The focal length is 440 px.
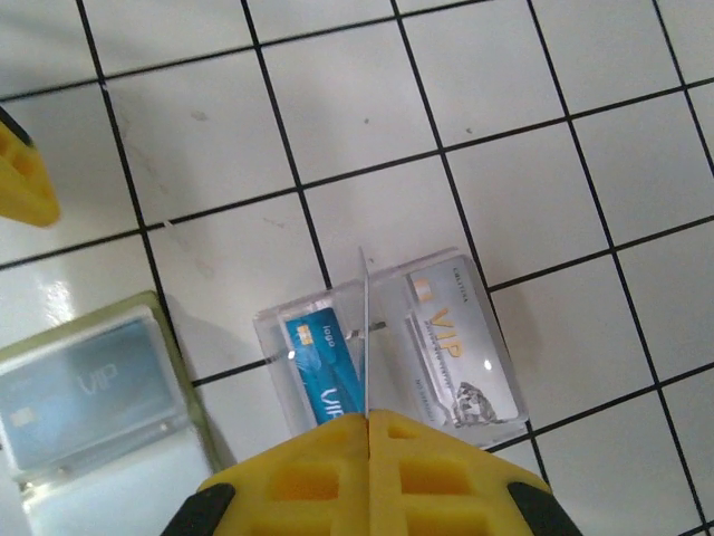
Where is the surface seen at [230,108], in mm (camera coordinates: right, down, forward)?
(-82, -106, 284)

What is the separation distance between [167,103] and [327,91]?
0.103 m

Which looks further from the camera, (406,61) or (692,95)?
(692,95)

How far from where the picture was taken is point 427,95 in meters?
0.303

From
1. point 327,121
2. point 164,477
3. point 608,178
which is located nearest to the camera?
point 164,477

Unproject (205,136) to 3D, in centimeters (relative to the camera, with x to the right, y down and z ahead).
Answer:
(-9.6, -8.7, 28.1)

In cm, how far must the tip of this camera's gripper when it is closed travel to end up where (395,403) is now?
19.3

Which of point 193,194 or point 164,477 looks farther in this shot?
point 193,194

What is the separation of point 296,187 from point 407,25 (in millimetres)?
141

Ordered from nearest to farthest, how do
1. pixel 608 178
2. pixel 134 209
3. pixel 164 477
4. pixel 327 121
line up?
pixel 164 477 → pixel 134 209 → pixel 327 121 → pixel 608 178

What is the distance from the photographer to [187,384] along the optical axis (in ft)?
0.860

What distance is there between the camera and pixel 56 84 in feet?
0.891

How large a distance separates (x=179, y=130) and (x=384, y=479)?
0.273 metres

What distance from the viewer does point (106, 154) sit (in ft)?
0.891

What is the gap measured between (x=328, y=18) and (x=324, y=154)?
0.316 ft

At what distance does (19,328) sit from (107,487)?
106 mm

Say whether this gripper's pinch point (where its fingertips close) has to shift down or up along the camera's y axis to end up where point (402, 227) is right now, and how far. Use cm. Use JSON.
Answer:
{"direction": "up", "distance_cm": 6.4}

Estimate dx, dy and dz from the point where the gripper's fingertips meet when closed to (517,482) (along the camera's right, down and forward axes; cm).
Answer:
(2.0, -0.5, -3.2)

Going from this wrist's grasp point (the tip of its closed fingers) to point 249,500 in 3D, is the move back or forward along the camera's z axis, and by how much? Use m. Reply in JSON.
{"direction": "back", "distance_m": 0.034}

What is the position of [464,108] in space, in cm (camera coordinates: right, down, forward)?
(7.5, -11.4, 30.5)

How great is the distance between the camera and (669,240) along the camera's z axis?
316 mm

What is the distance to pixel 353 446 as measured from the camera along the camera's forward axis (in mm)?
74

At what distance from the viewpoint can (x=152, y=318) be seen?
10.19 inches

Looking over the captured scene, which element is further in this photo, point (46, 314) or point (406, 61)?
point (406, 61)

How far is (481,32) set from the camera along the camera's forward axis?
0.312 m

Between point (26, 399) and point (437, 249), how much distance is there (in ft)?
0.847

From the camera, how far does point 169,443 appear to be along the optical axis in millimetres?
250
